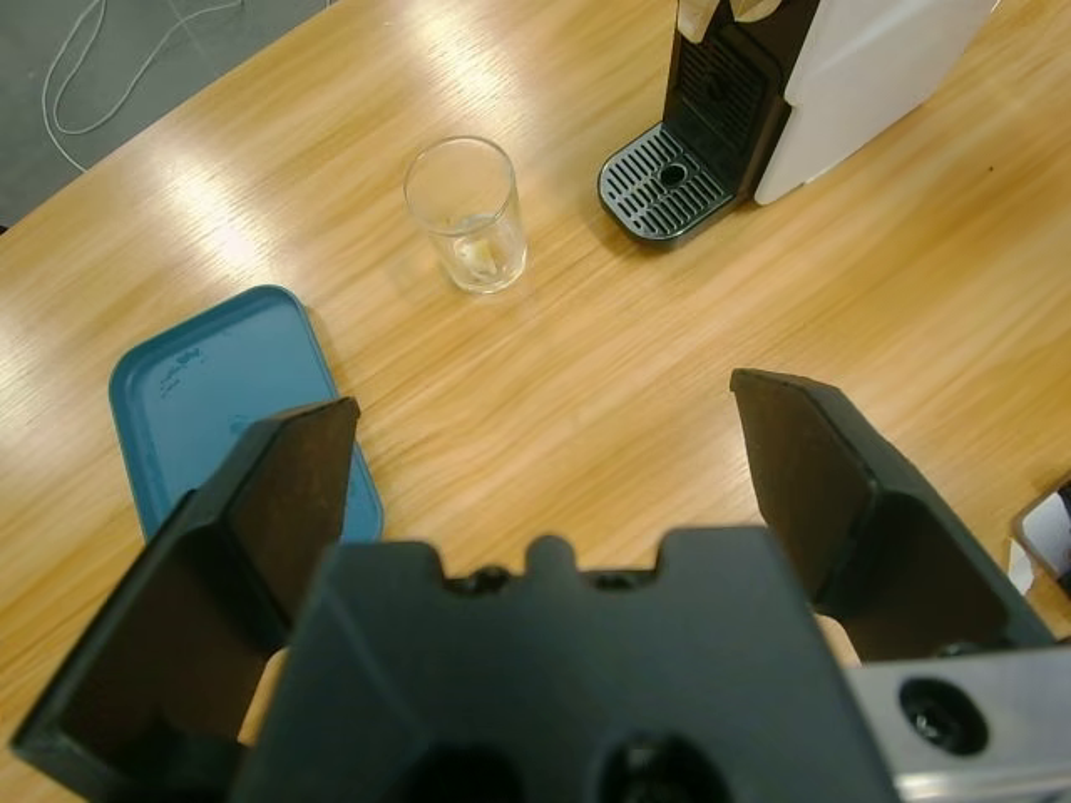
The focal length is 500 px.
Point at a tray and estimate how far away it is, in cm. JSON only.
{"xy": [216, 410], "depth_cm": 38.7}
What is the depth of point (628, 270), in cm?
38.0
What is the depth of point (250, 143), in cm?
43.8
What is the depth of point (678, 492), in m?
0.342
